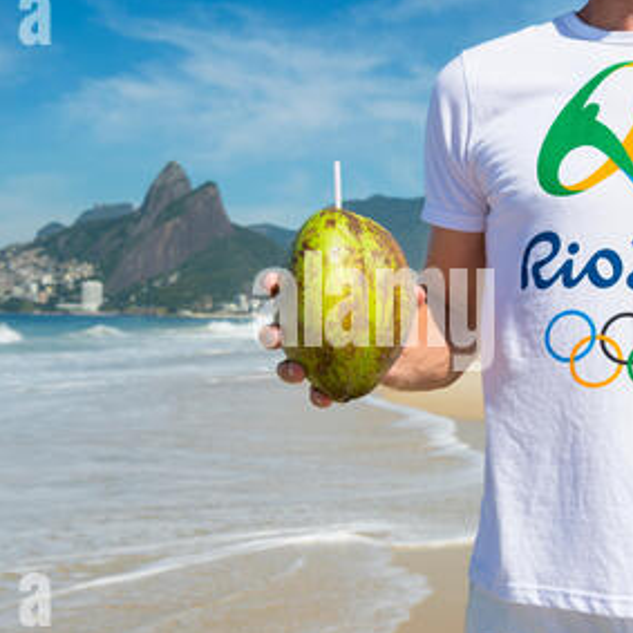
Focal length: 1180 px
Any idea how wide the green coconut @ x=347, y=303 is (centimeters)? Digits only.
14.3
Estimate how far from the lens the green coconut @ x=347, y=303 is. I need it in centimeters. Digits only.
131.0
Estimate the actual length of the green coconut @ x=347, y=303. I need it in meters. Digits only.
0.210
